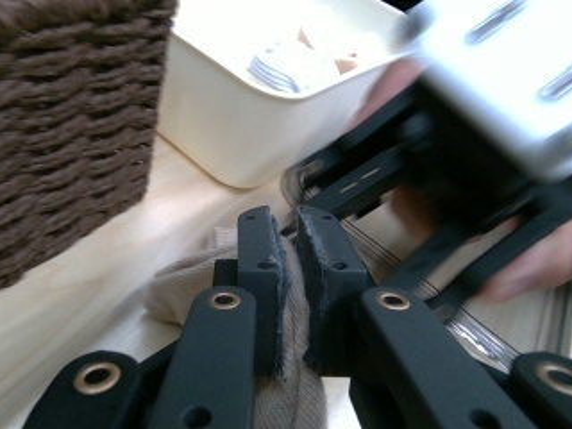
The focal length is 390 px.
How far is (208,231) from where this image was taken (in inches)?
8.68

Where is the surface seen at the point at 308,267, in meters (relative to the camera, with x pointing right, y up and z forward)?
(0.005, -0.013, 0.093)

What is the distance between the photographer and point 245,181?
248 mm

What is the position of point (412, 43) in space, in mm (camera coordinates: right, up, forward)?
(33, 45, 106)

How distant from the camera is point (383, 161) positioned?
155 mm

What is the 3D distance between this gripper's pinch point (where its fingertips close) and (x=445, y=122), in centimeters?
7.5

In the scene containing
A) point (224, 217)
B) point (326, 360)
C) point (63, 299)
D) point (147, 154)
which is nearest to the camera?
point (326, 360)

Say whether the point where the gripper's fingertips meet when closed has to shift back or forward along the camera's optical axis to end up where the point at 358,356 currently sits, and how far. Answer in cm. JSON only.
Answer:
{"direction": "back", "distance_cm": 3.4}

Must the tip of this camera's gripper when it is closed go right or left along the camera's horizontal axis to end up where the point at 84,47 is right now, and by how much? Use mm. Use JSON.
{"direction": "left", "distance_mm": 64}

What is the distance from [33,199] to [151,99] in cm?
6.6

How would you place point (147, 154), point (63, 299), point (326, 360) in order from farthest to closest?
point (147, 154)
point (63, 299)
point (326, 360)

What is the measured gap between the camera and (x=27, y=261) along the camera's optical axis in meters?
0.157

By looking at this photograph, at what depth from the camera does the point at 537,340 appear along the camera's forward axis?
251mm

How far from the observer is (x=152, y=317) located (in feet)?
0.566

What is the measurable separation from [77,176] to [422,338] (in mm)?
151

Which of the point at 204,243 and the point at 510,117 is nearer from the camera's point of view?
the point at 510,117

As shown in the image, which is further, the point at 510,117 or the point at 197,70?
the point at 197,70

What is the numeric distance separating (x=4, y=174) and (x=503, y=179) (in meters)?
0.168

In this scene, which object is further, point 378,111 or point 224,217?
point 224,217

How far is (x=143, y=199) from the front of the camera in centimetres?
21.9

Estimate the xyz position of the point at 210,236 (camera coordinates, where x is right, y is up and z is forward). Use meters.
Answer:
(-0.044, -0.013, 0.218)

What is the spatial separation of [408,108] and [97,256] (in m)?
0.156

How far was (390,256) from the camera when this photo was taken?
0.259m

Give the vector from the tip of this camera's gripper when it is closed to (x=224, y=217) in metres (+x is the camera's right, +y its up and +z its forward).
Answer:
(-0.037, 0.006, 0.119)

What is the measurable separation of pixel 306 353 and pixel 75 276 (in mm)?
134

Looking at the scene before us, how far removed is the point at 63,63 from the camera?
11.6 centimetres

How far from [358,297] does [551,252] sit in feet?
0.321
